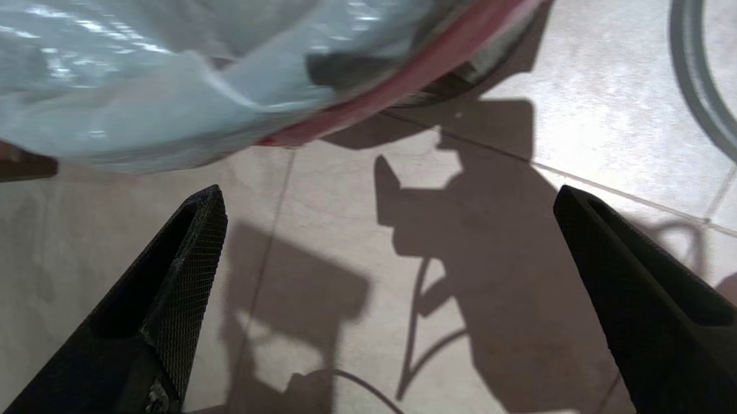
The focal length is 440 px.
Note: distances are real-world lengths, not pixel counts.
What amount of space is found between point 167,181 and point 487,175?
12.34 inches

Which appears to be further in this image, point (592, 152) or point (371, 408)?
point (371, 408)

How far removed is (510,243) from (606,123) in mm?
108

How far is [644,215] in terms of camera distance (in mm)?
307

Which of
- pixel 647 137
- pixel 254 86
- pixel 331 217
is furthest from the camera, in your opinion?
pixel 331 217

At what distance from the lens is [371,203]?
0.371m

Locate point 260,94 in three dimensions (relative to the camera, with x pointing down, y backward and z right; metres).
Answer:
(-0.020, -0.076, -0.019)

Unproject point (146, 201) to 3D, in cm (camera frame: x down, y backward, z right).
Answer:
(-0.6, -45.4, -23.5)

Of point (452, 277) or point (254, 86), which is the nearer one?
point (254, 86)

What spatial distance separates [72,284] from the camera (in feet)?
1.719

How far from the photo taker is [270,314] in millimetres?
424

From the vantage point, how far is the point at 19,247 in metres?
0.550

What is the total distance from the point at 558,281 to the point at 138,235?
422 mm

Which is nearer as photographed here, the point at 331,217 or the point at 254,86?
the point at 254,86

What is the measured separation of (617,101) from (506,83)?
0.075 m

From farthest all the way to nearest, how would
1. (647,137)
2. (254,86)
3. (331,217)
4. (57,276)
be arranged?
(57,276) → (331,217) → (647,137) → (254,86)

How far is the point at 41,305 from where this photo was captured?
553 mm

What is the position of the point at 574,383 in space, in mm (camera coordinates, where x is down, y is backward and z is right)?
(136, -333, 159)

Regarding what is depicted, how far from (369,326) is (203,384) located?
22.2 centimetres

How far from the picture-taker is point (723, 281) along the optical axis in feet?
0.968

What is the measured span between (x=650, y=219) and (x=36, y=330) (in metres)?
0.706

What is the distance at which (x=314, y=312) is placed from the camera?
40.5cm

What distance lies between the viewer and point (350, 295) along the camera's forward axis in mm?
389
